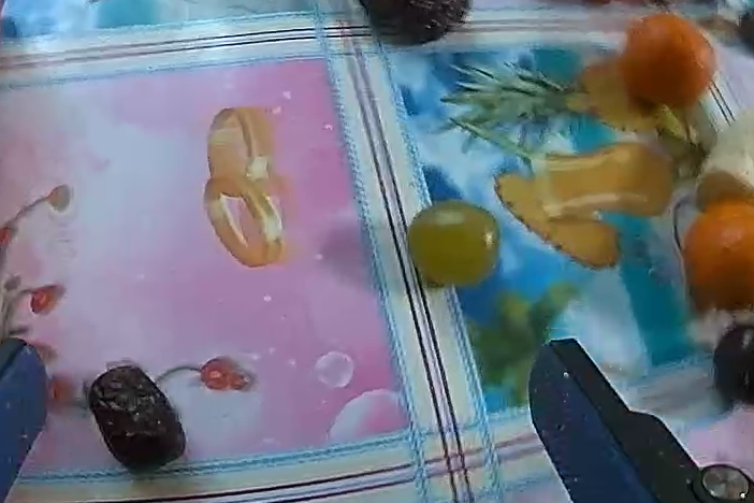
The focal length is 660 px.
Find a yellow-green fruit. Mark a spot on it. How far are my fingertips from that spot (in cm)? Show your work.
Where the fingertips would meet: at (285, 333), depth ≈ 13.1 cm
Yellow-green fruit: at (451, 238), depth ≈ 16.4 cm
Forward = object depth - fingertip depth = 16.4 - 13.1 = 3.3 cm
Right of the fingertips ≈ 4.2 cm
Down from the fingertips ≈ -1.5 cm
Total distance = sqrt(forward^2 + right^2 + down^2) = sqrt(3.3^2 + 4.2^2 + (-1.5)^2) = 5.5 cm
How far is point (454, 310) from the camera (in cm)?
17.1
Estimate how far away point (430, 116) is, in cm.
20.5
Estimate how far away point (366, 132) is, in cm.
20.0
